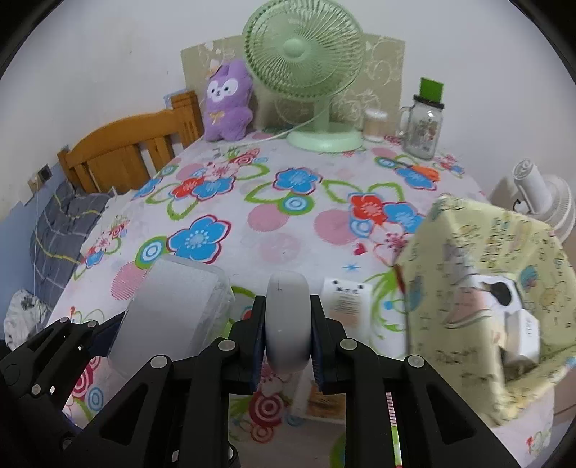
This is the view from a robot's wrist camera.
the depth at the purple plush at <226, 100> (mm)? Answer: Estimated at 427 millimeters.
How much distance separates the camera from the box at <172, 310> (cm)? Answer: It's about 10.7 centimeters away.
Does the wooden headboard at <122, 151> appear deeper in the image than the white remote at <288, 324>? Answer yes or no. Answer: Yes.
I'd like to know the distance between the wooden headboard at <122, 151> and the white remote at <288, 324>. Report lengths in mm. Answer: approx 910 millimeters
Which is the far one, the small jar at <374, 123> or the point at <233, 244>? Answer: I'd go with the small jar at <374, 123>.
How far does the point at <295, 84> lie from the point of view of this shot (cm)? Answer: Its depth is about 30.5 centimeters.
